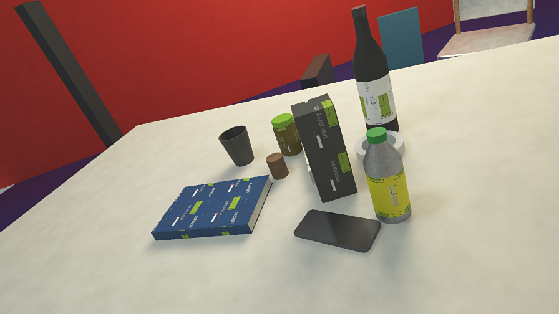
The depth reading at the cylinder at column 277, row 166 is 793 mm.
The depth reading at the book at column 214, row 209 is 746 mm.
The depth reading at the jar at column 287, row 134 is 852 mm.
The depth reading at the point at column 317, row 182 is 656 mm.
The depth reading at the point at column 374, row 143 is 517 mm.
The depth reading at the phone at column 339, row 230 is 592 mm.
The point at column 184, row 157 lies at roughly 1117 mm from the camera.
